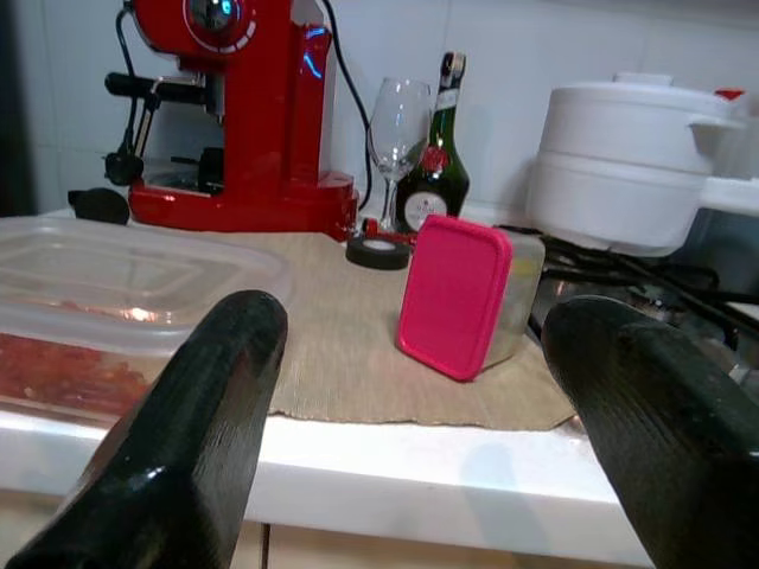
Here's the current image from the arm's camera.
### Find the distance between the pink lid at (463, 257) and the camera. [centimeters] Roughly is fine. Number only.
29

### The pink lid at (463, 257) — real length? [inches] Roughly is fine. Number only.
4

